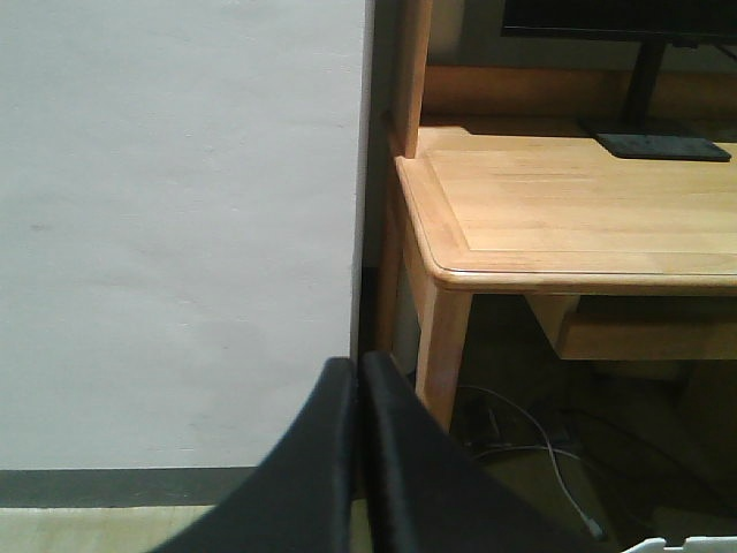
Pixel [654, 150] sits 84 centimeters from the camera.
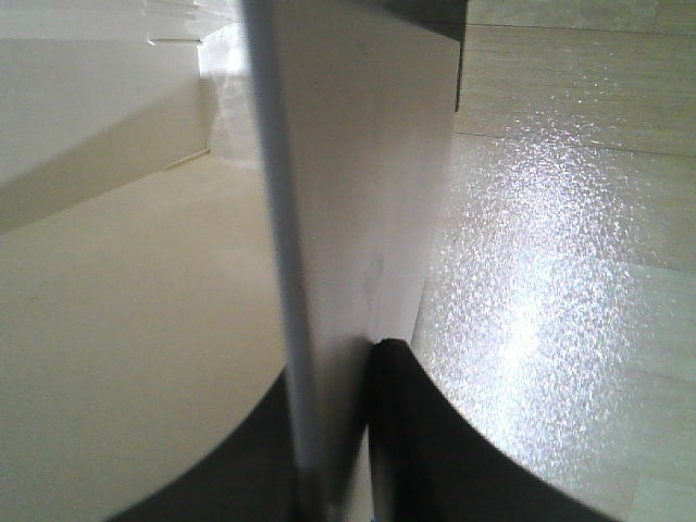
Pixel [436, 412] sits 8 centimeters from the camera.
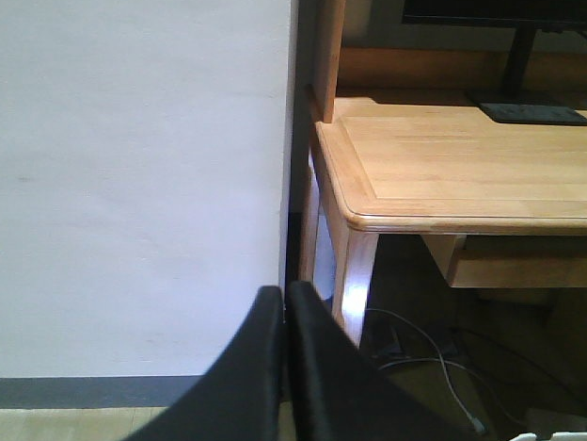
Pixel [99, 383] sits 106 centimeters from the camera.
